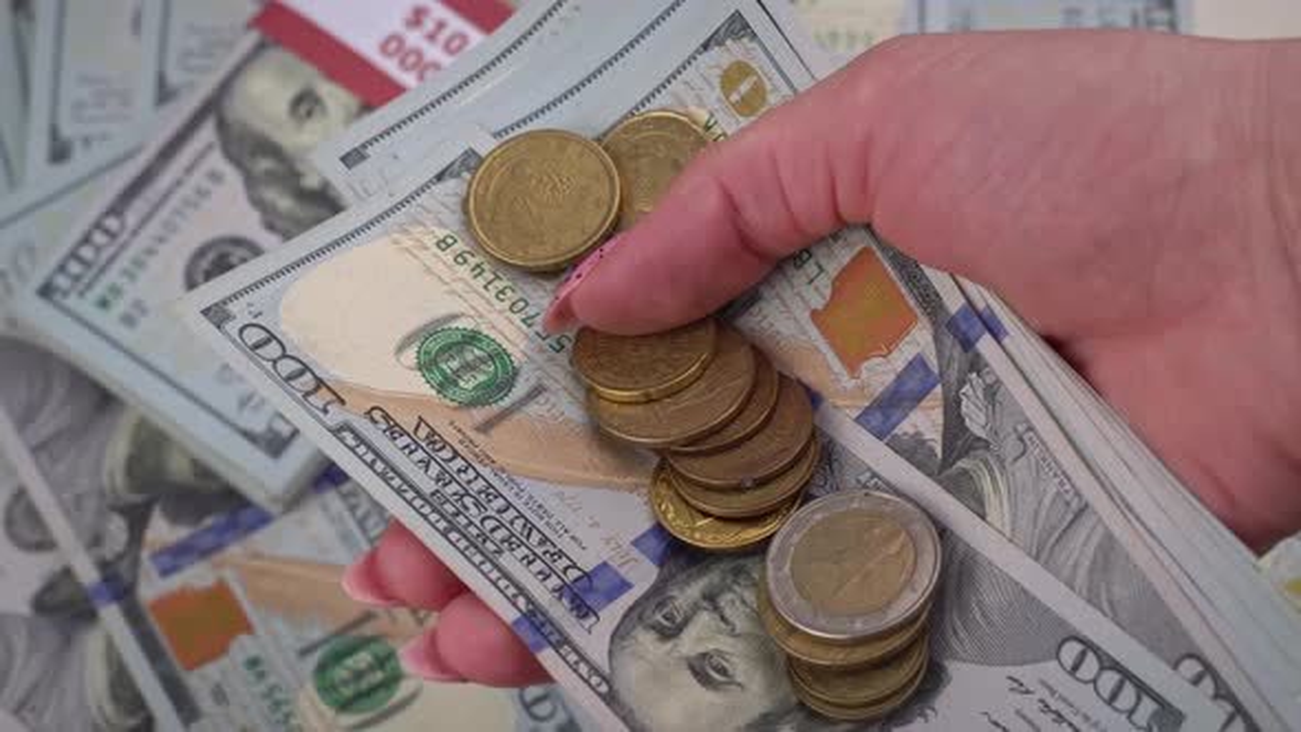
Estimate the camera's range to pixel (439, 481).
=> 32.3 cm
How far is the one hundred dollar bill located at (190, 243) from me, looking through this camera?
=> 42.4 cm
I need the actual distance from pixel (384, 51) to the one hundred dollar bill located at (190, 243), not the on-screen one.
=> 5.5 cm
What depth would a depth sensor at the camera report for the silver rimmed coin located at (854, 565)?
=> 30.8 cm
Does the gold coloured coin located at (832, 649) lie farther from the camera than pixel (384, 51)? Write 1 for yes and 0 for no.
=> 0
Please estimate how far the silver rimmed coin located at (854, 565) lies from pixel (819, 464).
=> 2.3 cm
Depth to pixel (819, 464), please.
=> 32.7 cm
